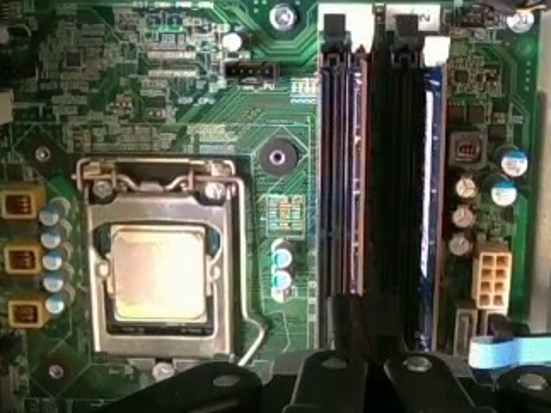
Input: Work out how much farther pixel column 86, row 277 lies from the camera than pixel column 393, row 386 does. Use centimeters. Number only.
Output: 10.7
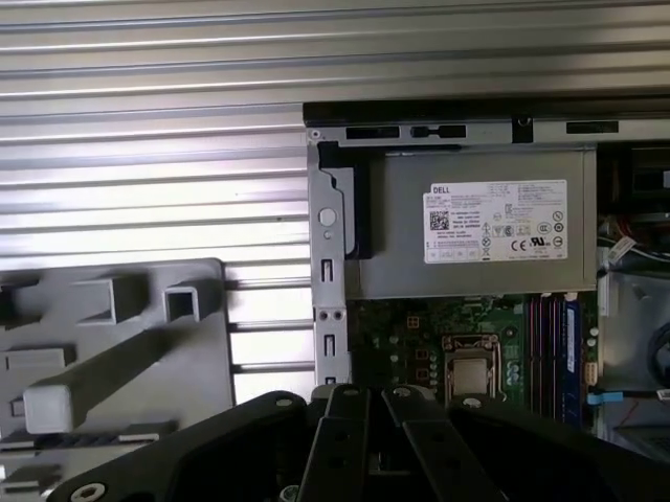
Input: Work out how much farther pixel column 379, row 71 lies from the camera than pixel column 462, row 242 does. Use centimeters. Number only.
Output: 14.0
